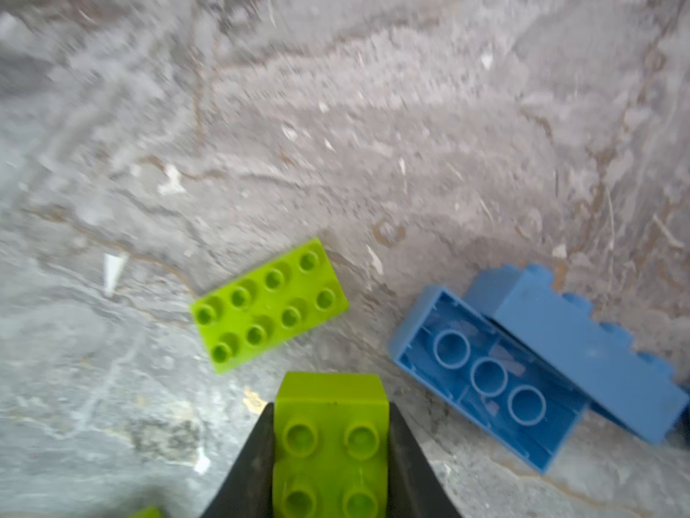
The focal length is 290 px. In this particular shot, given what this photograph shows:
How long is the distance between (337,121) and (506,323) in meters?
0.11

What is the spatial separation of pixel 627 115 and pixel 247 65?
17.6 centimetres

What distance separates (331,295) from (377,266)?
27 mm

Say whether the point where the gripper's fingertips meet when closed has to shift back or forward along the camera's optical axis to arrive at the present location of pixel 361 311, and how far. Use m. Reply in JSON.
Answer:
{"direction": "forward", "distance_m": 0.037}

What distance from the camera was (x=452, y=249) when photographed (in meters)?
0.13

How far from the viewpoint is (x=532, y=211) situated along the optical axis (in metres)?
0.13

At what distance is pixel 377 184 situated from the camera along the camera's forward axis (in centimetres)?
13.5

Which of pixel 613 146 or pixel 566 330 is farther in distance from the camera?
pixel 613 146

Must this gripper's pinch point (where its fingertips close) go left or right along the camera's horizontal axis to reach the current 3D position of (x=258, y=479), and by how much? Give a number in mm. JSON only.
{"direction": "left", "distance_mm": 17}

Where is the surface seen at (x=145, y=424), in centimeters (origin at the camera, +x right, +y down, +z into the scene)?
(-9.4, 7.3, 13.3)

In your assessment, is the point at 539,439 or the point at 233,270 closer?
the point at 539,439

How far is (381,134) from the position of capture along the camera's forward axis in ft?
0.45

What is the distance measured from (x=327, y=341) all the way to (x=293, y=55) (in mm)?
128

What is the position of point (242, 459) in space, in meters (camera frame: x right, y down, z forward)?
(-0.025, 0.046, 0.070)

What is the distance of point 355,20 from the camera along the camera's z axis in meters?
0.14

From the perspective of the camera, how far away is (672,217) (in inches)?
5.22

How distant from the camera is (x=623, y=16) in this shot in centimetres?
13.5

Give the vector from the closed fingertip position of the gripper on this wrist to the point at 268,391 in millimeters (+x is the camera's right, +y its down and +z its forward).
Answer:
(-32, 7, 37)

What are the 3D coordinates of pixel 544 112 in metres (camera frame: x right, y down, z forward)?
(0.091, -0.062, 0.135)

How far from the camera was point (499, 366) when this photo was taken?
105 mm

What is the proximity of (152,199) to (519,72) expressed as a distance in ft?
0.60

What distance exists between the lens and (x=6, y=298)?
5.36 inches

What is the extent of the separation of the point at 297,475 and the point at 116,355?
0.12 meters

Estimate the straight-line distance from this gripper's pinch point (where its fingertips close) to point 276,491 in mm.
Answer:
27

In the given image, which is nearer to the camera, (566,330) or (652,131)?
(566,330)
